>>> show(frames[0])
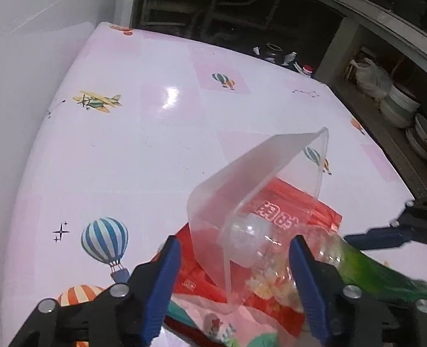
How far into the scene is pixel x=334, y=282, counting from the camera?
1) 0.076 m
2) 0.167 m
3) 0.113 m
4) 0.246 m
1
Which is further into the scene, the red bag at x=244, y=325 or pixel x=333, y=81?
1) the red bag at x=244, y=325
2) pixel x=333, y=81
2
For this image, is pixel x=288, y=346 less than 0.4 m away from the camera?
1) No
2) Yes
2
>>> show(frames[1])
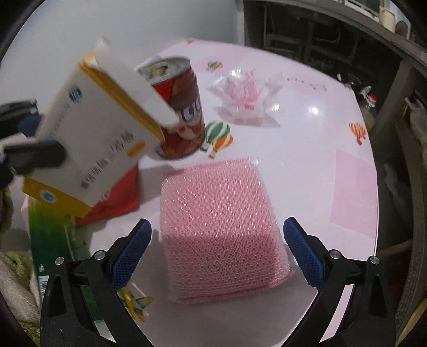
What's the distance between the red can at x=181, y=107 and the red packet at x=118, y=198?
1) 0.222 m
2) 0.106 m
2
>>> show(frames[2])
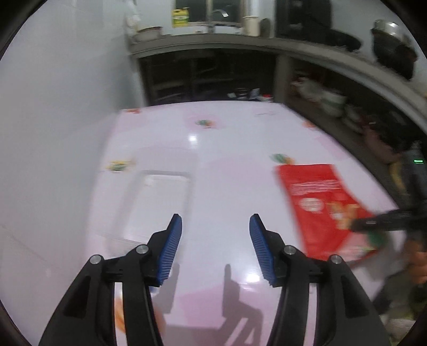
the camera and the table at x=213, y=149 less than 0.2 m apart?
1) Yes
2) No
2
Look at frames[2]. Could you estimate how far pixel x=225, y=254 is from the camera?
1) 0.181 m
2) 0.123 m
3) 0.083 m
1
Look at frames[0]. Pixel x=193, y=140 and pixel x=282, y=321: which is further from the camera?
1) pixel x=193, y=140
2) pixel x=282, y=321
1
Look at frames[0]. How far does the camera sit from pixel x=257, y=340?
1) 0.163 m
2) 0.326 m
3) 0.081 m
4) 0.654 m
1
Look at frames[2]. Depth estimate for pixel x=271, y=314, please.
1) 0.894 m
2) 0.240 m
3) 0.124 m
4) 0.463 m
3
